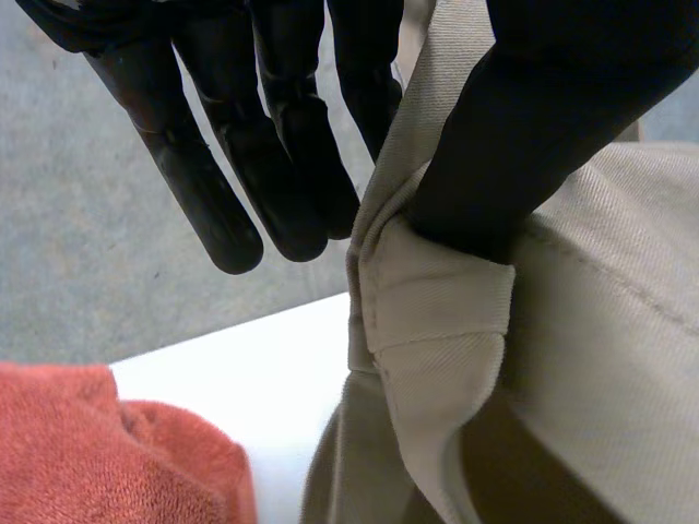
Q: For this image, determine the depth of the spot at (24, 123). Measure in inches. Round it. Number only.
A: 20
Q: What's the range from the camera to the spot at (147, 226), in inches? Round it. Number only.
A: 22
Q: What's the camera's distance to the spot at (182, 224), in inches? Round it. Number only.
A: 23
